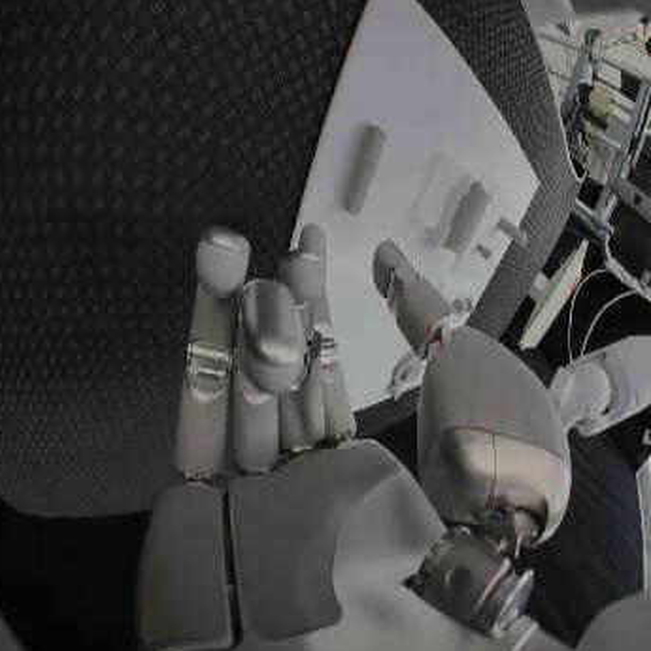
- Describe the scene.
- A grey robotic hand with jointed fingers reaches over a dark, textured surface. A white panel with several small grey pieces on it lies beyond the fingers. Metal framing, cables and other equipment are visible on the right.
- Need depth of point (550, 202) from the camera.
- 37.3 cm
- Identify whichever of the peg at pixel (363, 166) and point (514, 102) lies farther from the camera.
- point (514, 102)
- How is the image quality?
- Dim and slightly blurry
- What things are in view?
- Robotic hand, white panel, small grey pieces, dark textured surface, metal framing, cables
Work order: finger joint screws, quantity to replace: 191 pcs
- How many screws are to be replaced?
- The work order lists 191 pcs to be replaced.
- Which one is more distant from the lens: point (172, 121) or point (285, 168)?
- point (285, 168)
